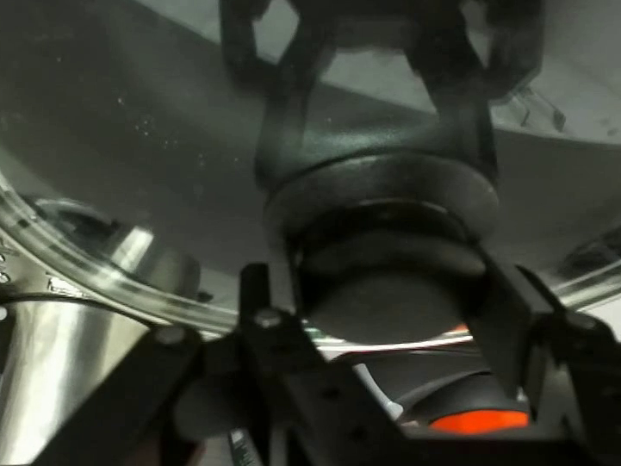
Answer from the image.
Q1. how about the spot at x=36, y=424, is it farther than 200mm from the camera
A1. yep

Q2. Can you tell me which is farther away, the spot at x=327, y=427 or the spot at x=0, y=279?
A2. the spot at x=0, y=279

Q3. Does the spot at x=537, y=382 fall at a range of less than 300mm from the camera?
A3. yep

Q4. I'd like the distance from the camera to the spot at x=360, y=89. A rough figure will do.
A4. roughly 168mm

Q5. What's the camera depth reading for the spot at x=381, y=121? A rough figure will do.
A5. roughly 172mm

Q6. How far away does the spot at x=301, y=361 sit from the point where this was shot? A rough figure will do.
A6. roughly 111mm

Q7. how far is it the spot at x=360, y=89 to the spot at x=301, y=361
A rough figure will do.
A7. roughly 85mm

